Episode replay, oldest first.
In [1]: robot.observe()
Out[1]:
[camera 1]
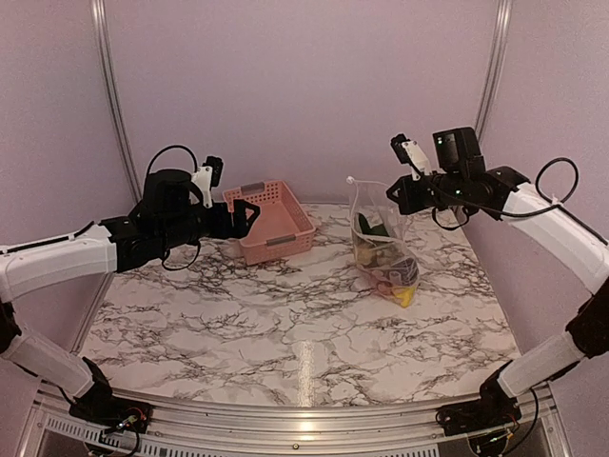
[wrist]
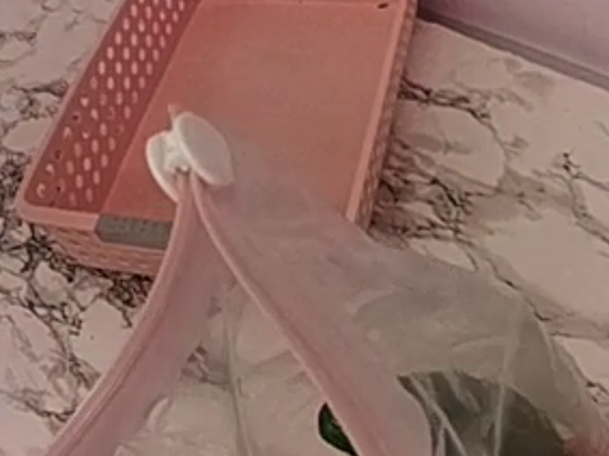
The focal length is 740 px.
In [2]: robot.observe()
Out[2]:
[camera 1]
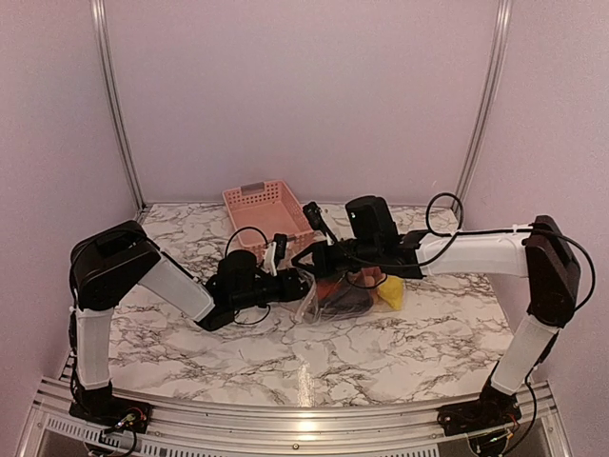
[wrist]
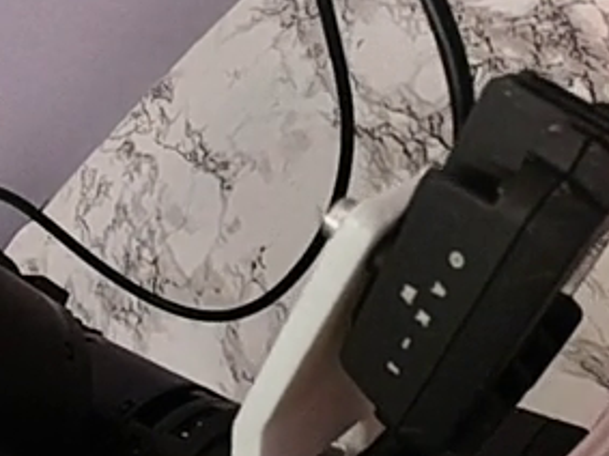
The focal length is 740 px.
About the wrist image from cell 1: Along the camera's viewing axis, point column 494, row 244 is 45.3cm out.
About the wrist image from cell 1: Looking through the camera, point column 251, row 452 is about 40.5cm away.
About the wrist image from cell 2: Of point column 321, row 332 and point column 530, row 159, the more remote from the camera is point column 321, row 332.
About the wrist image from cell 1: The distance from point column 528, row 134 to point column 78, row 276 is 32.4cm.
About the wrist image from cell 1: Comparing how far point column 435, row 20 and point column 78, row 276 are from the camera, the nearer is point column 78, row 276.
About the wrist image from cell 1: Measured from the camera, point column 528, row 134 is 49.4cm away.
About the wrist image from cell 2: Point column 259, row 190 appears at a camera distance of 43.7cm.
